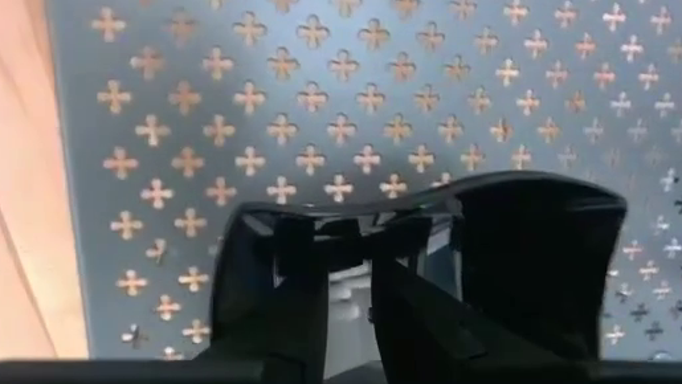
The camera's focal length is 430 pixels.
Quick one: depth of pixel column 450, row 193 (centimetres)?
Close to 12.4 cm.
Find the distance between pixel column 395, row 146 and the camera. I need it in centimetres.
The depth is 12.1 cm.
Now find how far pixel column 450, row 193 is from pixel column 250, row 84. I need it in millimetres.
They're about 63 mm apart.
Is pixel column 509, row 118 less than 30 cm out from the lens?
Yes
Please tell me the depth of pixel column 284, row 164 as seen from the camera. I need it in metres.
It's about 0.113 m away.
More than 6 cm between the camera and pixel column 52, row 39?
Yes
